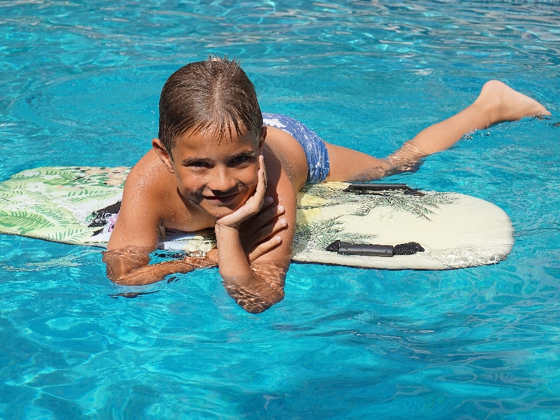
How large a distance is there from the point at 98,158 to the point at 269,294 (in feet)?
8.42

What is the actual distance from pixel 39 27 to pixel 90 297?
19.2ft

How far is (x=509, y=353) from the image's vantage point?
9.13ft

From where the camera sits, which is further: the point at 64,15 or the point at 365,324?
the point at 64,15

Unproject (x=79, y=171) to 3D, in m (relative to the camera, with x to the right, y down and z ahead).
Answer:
(-1.39, -0.27, 4.65)

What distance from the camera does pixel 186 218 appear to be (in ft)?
11.9

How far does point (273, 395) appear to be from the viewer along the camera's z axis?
2.65 m

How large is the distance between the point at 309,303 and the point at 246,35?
551 cm

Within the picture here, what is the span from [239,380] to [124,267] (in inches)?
36.2

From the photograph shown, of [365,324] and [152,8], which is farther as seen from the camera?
[152,8]

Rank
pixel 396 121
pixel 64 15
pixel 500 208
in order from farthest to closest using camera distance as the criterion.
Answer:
pixel 64 15 > pixel 396 121 > pixel 500 208

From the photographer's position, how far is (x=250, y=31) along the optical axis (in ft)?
27.3

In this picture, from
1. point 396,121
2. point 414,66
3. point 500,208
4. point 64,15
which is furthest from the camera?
point 64,15

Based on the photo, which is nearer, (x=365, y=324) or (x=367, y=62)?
(x=365, y=324)

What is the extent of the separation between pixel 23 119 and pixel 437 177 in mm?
3576

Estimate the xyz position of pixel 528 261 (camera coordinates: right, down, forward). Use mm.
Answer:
(1301, 268, 3536)

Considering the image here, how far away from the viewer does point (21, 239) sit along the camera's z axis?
12.6 feet

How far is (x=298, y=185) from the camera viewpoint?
4.18 m

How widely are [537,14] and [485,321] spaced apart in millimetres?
7214

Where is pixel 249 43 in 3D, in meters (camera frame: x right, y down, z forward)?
(-0.36, -1.94, 7.83)

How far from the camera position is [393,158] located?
16.4ft

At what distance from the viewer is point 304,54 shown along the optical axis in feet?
24.6

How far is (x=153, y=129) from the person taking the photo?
5.66m
